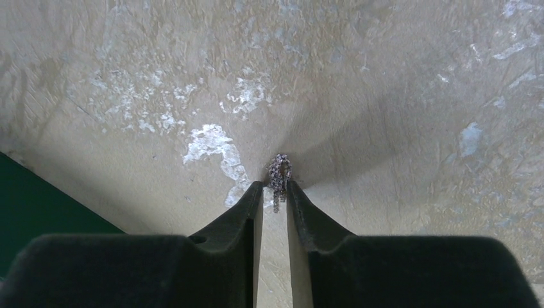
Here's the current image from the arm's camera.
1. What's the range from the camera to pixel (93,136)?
16.0 centimetres
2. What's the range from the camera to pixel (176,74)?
13.2 centimetres
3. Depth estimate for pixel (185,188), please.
16.7 centimetres
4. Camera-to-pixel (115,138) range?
15.8 centimetres
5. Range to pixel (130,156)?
16.2 centimetres
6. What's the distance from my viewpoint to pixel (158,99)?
14.0 centimetres
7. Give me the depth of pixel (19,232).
16.1 centimetres
